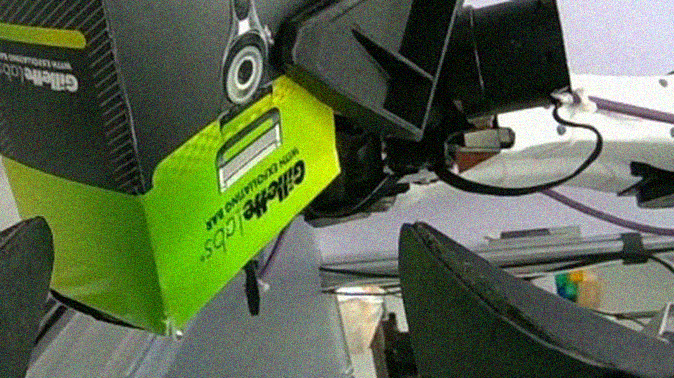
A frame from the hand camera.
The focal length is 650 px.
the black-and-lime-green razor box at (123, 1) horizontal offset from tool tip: Left: 2 cm
